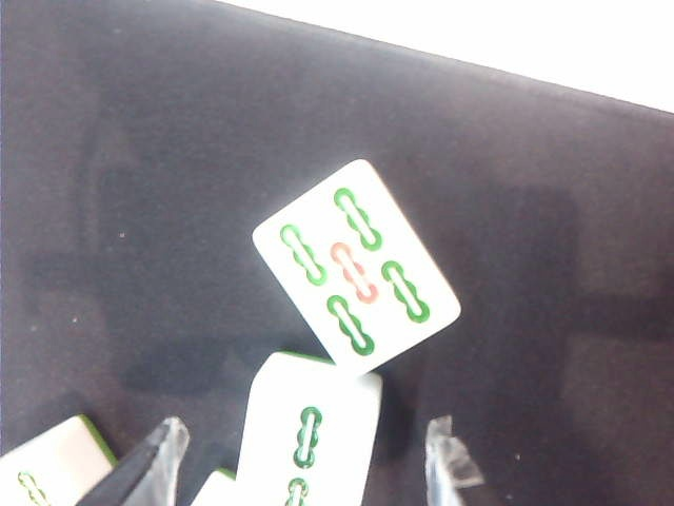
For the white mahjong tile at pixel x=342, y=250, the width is 3.3 cm.
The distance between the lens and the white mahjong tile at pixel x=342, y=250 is 11.3 cm.
